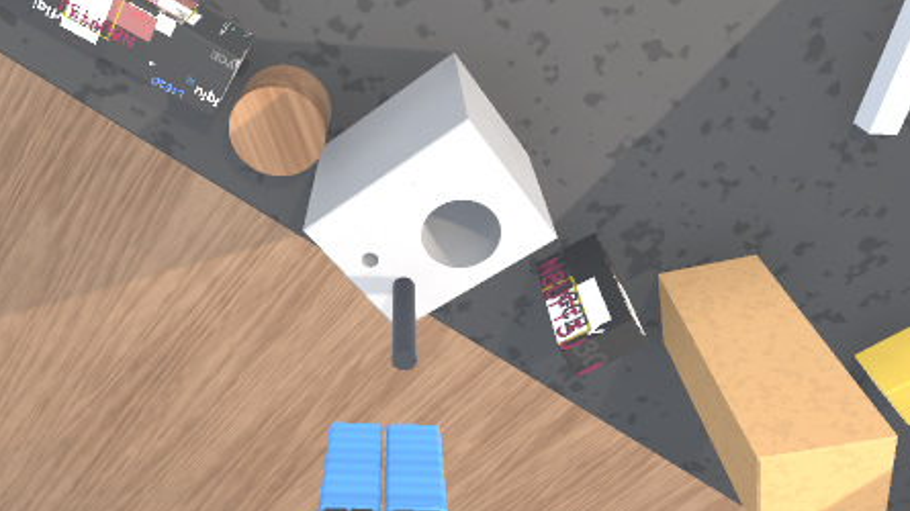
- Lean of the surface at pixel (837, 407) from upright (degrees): 0°
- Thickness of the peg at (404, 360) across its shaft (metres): 0.007 m
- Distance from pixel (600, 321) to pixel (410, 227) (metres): 0.082 m
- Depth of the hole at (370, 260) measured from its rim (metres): 0.007 m
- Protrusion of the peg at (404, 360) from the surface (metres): 0.036 m
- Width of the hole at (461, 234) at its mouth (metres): 0.025 m
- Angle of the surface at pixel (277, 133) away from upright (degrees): 90°
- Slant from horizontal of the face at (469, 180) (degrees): 0°
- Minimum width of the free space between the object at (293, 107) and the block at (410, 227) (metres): 0.004 m
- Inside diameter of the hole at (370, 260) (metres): 0.006 m
